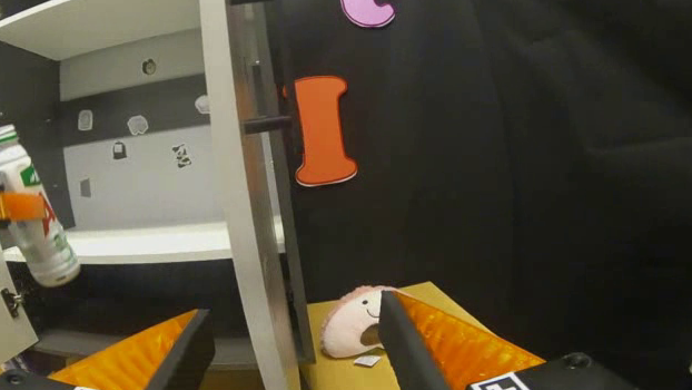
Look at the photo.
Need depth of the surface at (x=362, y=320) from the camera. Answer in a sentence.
From where the picture was taken, the surface at (x=362, y=320) is about 71.9 centimetres away.

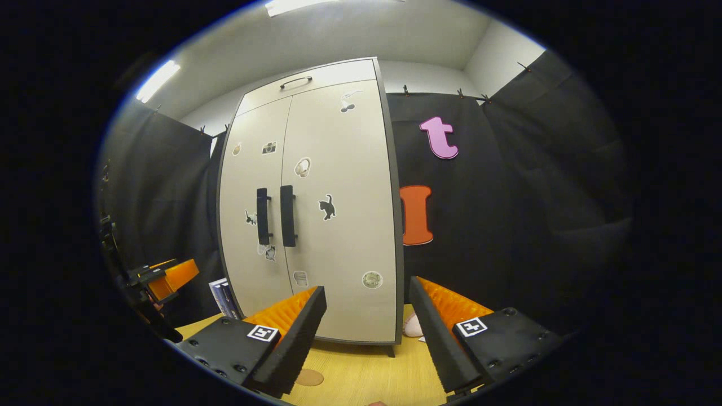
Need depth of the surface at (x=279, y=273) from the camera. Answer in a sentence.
From where the picture was taken, the surface at (x=279, y=273) is about 39.5 centimetres away.

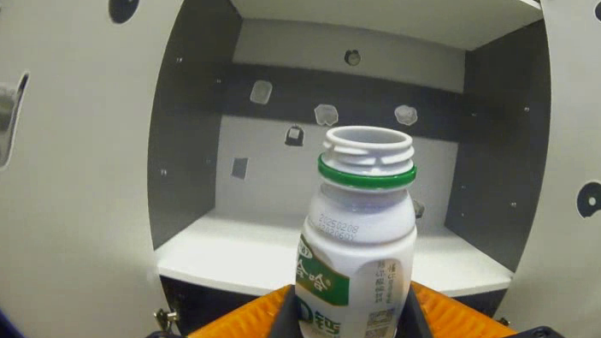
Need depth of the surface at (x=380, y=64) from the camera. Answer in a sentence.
From where the picture was taken, the surface at (x=380, y=64) is about 48.4 centimetres away.

